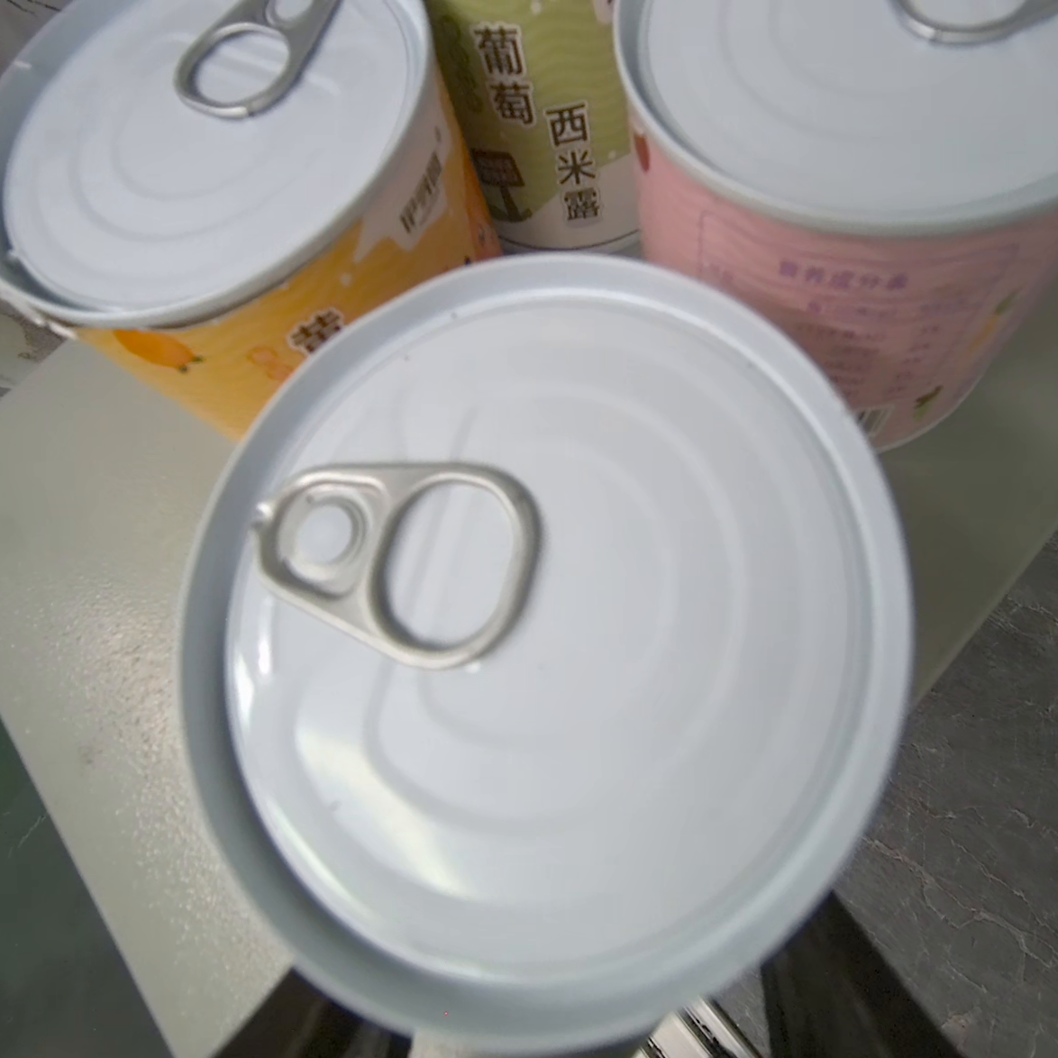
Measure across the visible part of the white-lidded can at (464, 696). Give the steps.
Real size ≈ 7.4 cm
Edge pixels: (217, 837), (876, 462)
Apparent size = √((876 - 217)² + (837 - 462)²) = 758 px
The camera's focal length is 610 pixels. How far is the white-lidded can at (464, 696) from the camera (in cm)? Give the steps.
Distance = focal length · real size / apparent size = 610 · 7.4 / 758 = 6.0 cm
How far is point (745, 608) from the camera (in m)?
0.06
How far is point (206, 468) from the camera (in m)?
0.15
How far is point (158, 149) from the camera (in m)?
0.10
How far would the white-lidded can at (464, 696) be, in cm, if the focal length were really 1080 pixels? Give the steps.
Distance = focal length · real size / apparent size = 1080 · 7.4 / 758 = 10.5 cm
